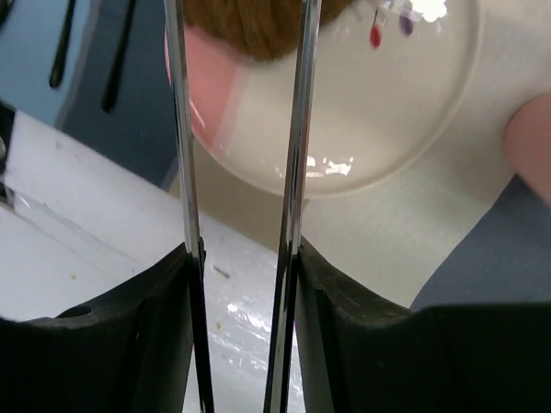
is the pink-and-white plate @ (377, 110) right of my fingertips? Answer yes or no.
Yes

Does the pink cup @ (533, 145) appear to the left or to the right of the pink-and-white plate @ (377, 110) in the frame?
Right

